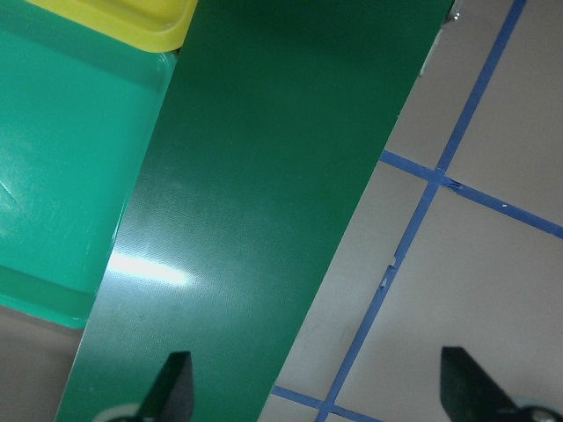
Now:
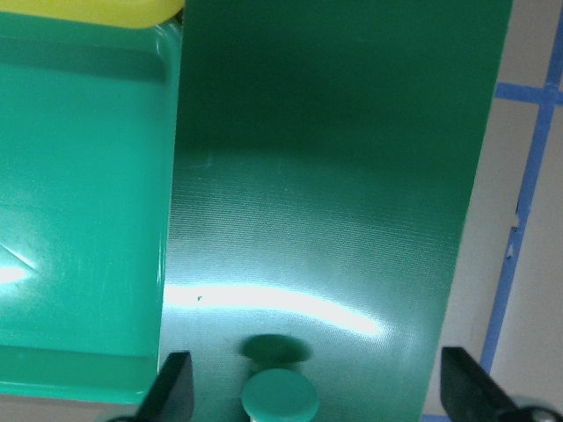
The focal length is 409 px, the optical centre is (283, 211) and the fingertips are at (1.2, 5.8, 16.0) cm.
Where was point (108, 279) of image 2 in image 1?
[74, 225]
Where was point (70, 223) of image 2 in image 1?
[55, 176]
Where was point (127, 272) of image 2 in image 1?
[91, 224]
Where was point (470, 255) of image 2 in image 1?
[353, 278]
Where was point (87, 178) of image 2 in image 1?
[78, 145]
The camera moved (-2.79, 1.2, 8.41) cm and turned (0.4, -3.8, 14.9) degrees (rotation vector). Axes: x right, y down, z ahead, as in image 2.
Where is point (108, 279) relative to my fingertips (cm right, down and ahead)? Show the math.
Same point in image 1: (74, 225)
Lens distortion: small, but the parallax is too slight for a reliable depth
Depth by eye ~ 28.2 cm
Right of the camera = (x - centre x) * depth / focal length = (108 - 283) * 28.2 / 409 = -12.1 cm
Down from the camera = (y - centre y) * depth / focal length = (279 - 211) * 28.2 / 409 = 4.7 cm
Offset = (right, down, depth) - fingertips = (-12.1, 4.7, 28.2) - (1.2, 5.8, 16.0) = (-13.3, -1.1, 12.2) cm
Between the fingers? no
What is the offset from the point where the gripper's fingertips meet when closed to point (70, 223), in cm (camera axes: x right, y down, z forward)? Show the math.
Same point in image 1: (55, 176)
Lens distortion: small
Without the rotation = (55, 176) rotated by (-0.4, 3.8, -14.9) degrees = (88, 234)
Shift in x = 88 - 70 = 18 px
Pixels from centre = 88 - 283 = -195 px
Depth = (focal length * move right - pixels from centre * move ahead) / shift = (409 * (-2.79) - (-195) * 8.41) / 18 = (-1141.11 - (-1639.95)) / 18 = 498.84 / 18 = 27.7 cm
Right of the camera = (x - centre x) * depth / focal length = (70 - 283) * 27.7 / 409 = -14.4 cm
Down from the camera = (y - centre y) * depth / focal length = (223 - 211) * 27.7 / 409 = 0.8 cm
Offset = (right, down, depth) - fingertips = (-14.4, 0.8, 27.7) - (1.2, 5.8, 16.0) = (-15.6, -5.0, 11.7) cm
Between the fingers? no
